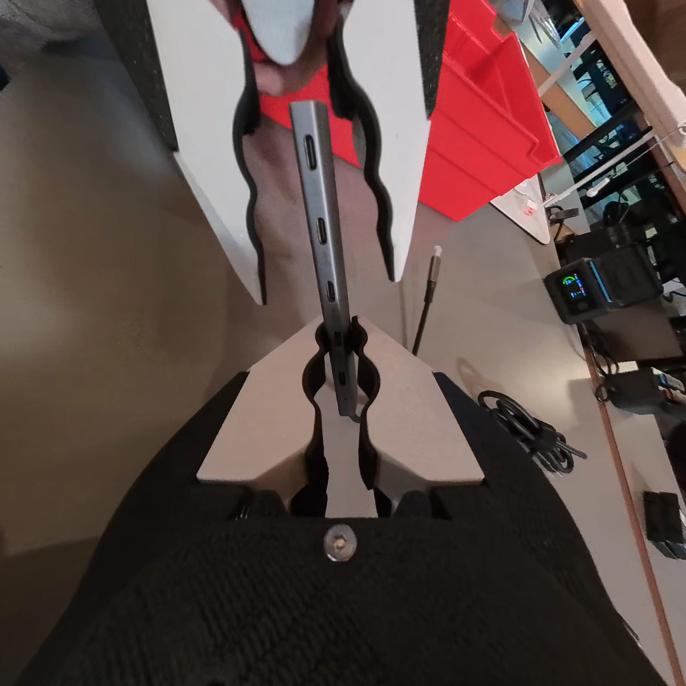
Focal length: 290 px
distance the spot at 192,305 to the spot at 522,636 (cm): 17.4
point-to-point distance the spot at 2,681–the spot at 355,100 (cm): 23.0
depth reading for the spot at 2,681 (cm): 9.4
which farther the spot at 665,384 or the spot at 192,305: spot at 665,384
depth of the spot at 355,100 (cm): 10.4
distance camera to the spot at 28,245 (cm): 13.3
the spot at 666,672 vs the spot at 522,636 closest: spot at 522,636
